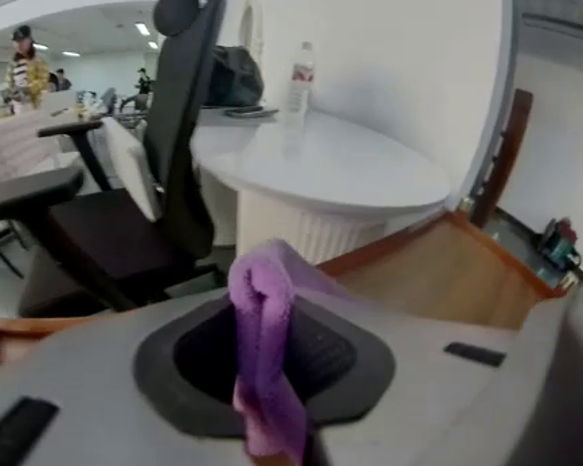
closest to lens, pixel (394, 69) or pixel (395, 308) = pixel (395, 308)
closest to lens, pixel (140, 179) or pixel (89, 57) = pixel (140, 179)
closest to lens, pixel (132, 31) or pixel (206, 10) = pixel (206, 10)
pixel (431, 208) observed depth (cm) = 18.8
pixel (89, 57) to pixel (140, 179) dist (cm) = 563.6
